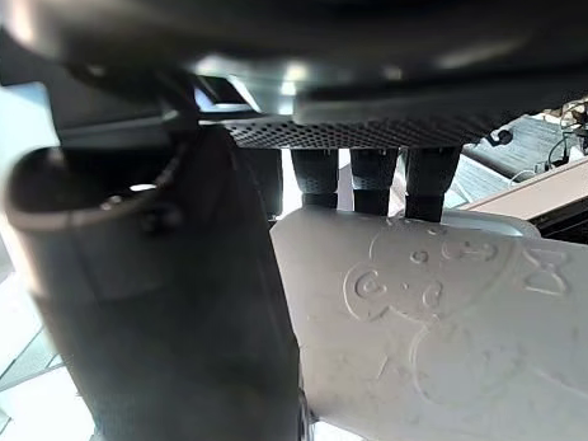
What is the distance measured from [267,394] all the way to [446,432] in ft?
0.133

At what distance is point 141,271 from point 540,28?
54 millimetres

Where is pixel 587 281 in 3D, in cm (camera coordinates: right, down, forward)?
(5.9, 1.2, 7.0)

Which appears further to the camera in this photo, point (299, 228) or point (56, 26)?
point (299, 228)

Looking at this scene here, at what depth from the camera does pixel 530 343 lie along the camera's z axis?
0.068 metres

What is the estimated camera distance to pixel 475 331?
0.074 meters

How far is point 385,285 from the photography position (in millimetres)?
90

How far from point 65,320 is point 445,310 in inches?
2.67

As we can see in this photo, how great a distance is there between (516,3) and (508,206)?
0.644 meters

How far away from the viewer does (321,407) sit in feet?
0.288

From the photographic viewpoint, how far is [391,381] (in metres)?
0.079

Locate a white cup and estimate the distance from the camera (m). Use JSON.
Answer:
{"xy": [502, 365], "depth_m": 0.069}

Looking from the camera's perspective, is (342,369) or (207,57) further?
(342,369)

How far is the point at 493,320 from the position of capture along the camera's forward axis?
0.241ft

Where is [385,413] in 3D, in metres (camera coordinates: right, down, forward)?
(0.020, 0.042, 0.078)

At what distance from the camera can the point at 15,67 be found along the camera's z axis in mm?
54

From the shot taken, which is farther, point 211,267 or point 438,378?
point 438,378

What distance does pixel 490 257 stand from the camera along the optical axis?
82 millimetres
